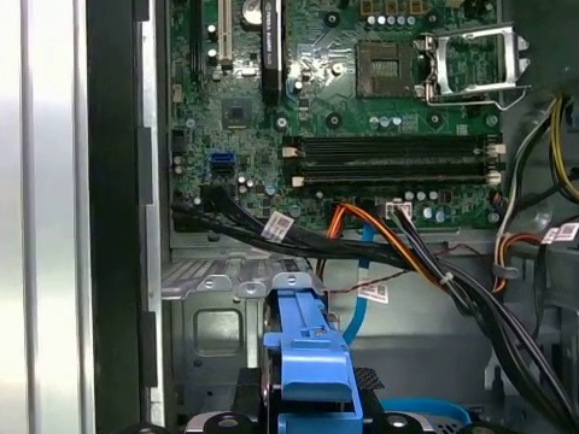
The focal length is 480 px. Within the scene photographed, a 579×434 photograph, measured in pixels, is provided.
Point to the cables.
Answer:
(457,285)

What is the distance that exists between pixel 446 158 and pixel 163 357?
0.811ft

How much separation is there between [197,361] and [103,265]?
0.20 m

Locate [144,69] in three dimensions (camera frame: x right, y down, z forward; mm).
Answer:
(-60, -61, 195)

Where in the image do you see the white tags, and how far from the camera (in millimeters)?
(278, 227), 281 millimeters

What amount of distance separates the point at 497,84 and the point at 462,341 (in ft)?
0.64

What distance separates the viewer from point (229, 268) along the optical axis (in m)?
0.28

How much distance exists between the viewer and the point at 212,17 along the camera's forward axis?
0.34 metres

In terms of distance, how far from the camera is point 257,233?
289 mm

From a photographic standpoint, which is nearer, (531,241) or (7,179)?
(531,241)

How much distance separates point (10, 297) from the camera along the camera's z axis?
358 millimetres

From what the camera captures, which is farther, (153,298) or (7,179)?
(7,179)

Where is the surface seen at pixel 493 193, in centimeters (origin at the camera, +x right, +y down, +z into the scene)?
(15.1, -1.8, 35.8)

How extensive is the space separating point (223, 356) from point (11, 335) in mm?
163

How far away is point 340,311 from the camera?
310 mm

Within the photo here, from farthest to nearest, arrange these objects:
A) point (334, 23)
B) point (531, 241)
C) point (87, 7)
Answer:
point (334, 23) > point (531, 241) > point (87, 7)

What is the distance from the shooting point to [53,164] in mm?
358

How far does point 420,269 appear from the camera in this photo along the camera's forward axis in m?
0.30

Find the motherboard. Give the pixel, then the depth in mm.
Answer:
(240, 117), 346 mm

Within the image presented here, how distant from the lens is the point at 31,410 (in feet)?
1.20
